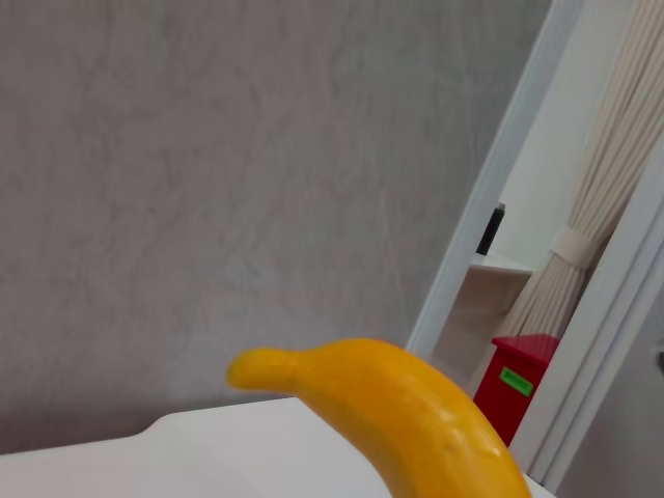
Prompt: How far from the camera would you say the red box located at <514, 389> is? Roughly is fine.
Response: 59 inches.

Prompt: Find the depth of point <279, 137>. Roughly is fine.
Response: 21 inches.

Prompt: Which is at a greater distance from the camera, point <141, 421> or point <631, 224>?
Response: Point <631, 224>.

Prompt: Which has more distance from the camera: point <117, 382> or point <91, 227>?
Response: Point <117, 382>.

Prompt: At what distance from the camera does point <527, 27> appear? Roughly is fine.
Response: 26 inches.

Prompt: At what distance from the camera does point <499, 297> appear? Roughly is fine.
Response: 75 inches.

